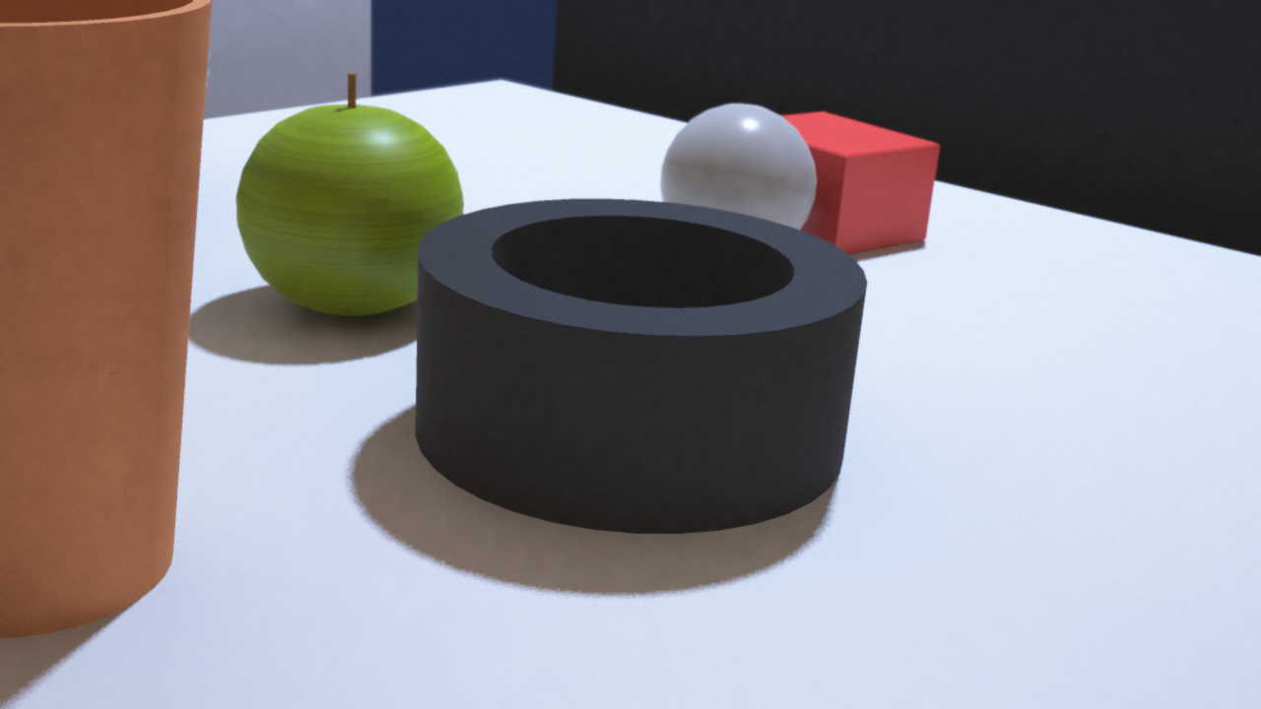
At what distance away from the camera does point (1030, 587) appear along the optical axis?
0.309 m

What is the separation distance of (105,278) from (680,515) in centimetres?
13.6

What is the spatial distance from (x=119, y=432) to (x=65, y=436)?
1.1 cm

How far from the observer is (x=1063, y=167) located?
682 mm

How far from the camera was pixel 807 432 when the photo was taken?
12.98 inches

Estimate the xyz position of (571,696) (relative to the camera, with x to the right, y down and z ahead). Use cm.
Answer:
(-1.1, 6.3, 26.0)

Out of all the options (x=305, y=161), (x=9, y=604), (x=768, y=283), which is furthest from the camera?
(x=305, y=161)

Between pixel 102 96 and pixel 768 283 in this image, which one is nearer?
pixel 102 96

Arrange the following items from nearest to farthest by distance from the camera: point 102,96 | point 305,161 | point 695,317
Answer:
point 102,96
point 695,317
point 305,161

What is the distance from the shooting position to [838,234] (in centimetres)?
53.1

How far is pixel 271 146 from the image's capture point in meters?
0.413

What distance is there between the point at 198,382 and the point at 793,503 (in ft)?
0.541

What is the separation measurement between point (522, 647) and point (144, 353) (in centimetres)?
9.0

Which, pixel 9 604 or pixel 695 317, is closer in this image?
pixel 9 604

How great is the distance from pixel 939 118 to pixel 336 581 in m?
0.506

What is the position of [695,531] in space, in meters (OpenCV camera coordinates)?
(0.015, 0.040, 0.322)

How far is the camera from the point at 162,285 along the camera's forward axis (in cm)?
25.8

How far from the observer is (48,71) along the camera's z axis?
8.78 inches

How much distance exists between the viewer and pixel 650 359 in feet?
1.000

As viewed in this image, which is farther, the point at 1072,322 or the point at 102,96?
the point at 1072,322

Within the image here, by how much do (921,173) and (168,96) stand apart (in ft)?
1.190

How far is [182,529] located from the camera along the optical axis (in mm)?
308

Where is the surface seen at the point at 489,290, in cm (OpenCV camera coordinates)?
(-3.2, -1.4, 32.2)
